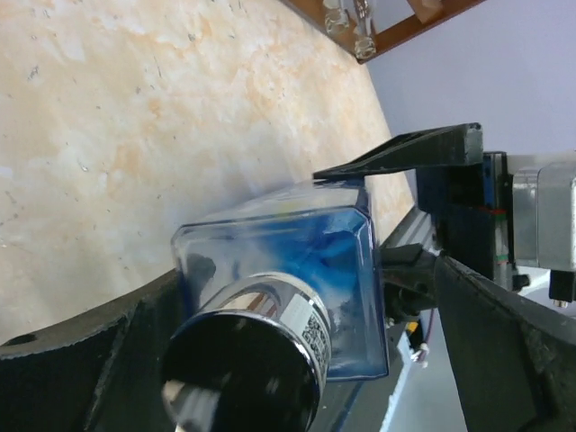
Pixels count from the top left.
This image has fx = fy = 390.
### Which is closer: the point at (96, 329), the point at (12, 88)?
a) the point at (96, 329)
b) the point at (12, 88)
a) the point at (96, 329)

### Depth of the point at (142, 401) from the viewer?
a) 20.0 cm
b) 4.9 cm
c) 9.8 cm
d) 40.4 cm
c) 9.8 cm

### Tell me the distance from the viewpoint to the point at (242, 199).
a) 16.9 cm
b) 31.7 cm
b) 31.7 cm

### Which sits further from the lens, the point at (358, 283) or the point at (52, 358)?
a) the point at (358, 283)
b) the point at (52, 358)
a) the point at (358, 283)

### Give an estimate of the distance between the point at (142, 401) and the point at (96, 329).
a) 2.7 cm
b) 1.7 cm
c) 1.1 cm
a) 2.7 cm

